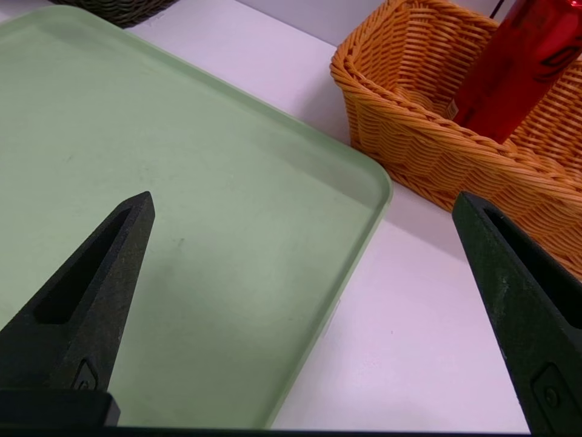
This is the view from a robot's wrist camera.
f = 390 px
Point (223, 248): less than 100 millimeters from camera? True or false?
false
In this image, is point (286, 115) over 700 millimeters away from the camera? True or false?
false
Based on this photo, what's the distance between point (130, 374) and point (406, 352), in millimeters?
165 millimeters
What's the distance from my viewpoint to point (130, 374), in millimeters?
207 millimeters
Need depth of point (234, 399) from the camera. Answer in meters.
0.211 meters
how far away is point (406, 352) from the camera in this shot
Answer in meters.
0.251 meters
